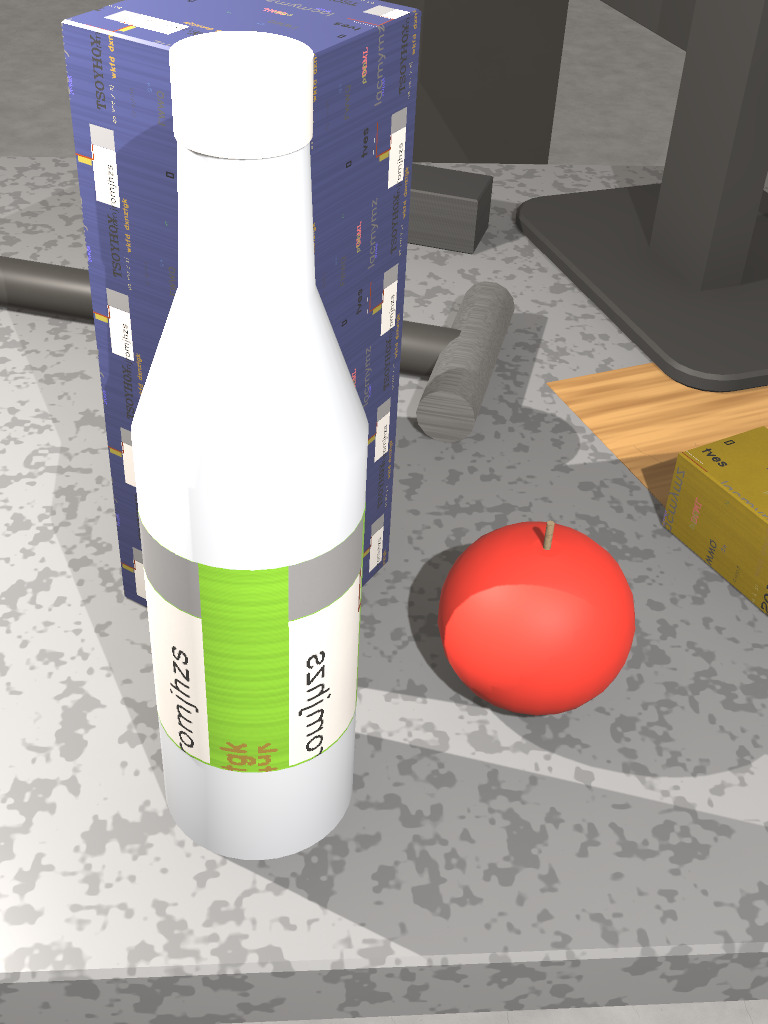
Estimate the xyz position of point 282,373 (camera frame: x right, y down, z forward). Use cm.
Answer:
(-2.3, -3.2, 28.5)

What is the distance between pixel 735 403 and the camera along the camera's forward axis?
1.952ft

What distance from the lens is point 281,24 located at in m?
0.344

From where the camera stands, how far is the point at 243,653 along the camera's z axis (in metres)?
0.323

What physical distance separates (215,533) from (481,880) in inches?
5.78

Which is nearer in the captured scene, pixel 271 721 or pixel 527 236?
pixel 271 721

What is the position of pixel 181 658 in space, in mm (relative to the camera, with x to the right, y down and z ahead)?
(-54, 39, 332)

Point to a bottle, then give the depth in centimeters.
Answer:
[250,471], 29.0 centimeters

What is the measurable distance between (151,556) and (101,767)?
0.113 m

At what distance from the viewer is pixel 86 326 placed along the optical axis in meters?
0.627

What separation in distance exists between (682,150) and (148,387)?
448mm

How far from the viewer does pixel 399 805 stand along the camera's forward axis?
39.4 centimetres

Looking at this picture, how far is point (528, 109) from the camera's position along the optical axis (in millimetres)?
1685

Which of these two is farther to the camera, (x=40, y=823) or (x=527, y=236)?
(x=527, y=236)

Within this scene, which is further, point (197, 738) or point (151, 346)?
point (151, 346)

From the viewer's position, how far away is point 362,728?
16.52 inches

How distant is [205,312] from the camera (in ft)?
0.919

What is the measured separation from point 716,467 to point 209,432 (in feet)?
0.857
